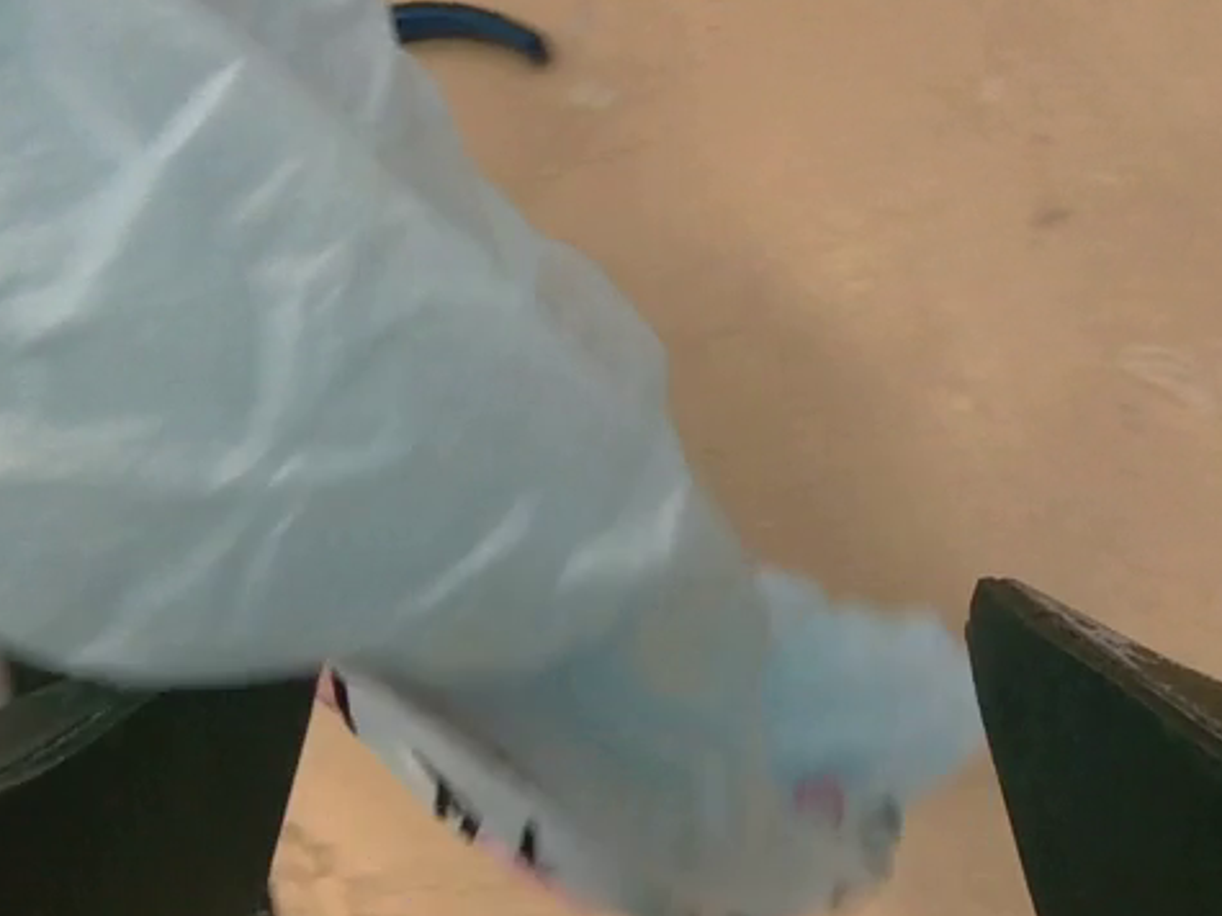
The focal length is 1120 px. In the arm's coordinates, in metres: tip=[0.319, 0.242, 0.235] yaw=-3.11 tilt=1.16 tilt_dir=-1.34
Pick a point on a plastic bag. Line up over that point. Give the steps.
Plastic bag: at (50, 274)
Spot straight below the gripper: (644, 616)
Error right in the picture ≈ -0.010 m
Error up in the picture ≈ 0.016 m
Picture right, in the arm's axes = (cos(yaw), sin(yaw)) = (cos(-3.11), sin(-3.11)) = (-1.000, -0.032)
Picture up, in the arm's axes = (-sin(yaw), cos(yaw)) = (0.032, -1.000)
Move = error right × picture right + error up × picture up = -0.010 × (-1.000, -0.032) + 0.016 × (0.032, -1.000) = (0.011, -0.016) m
Goal = tip + move = (0.319, 0.242) + (0.011, -0.016) = (0.330, 0.226) m
Distance to move = √(0.011² + (-0.016)²) = 0.019 m
Lined up before the move (within 0.02 m)? 0.019 < 0.02, so yes
